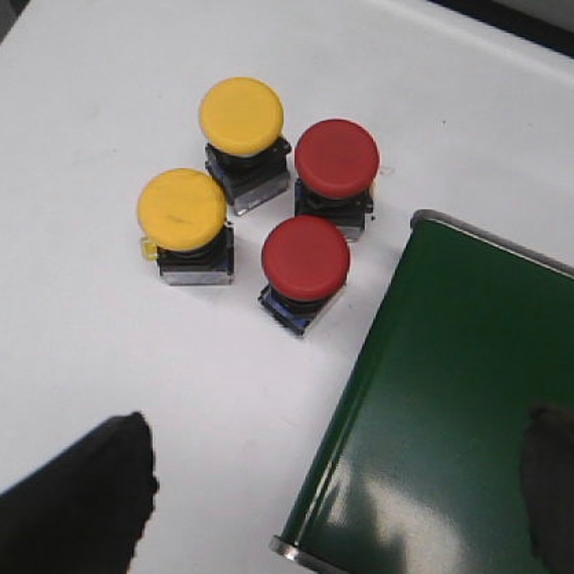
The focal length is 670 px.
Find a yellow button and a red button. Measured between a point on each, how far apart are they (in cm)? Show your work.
Yellow button: pixel (240, 113), depth ~ 30.2 cm
Red button: pixel (306, 258), depth ~ 28.5 cm
Offset across the image ~ 7.2 cm
Depth offset = 30.2 - 28.5 = 1.7 cm
Total distance = sqrt(offset across the image**2 + depth offset**2) = sqrt(7.2**2 + 1.7**2) = 7.4 cm
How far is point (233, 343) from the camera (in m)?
0.348
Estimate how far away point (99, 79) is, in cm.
38.8
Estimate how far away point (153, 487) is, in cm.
11.7
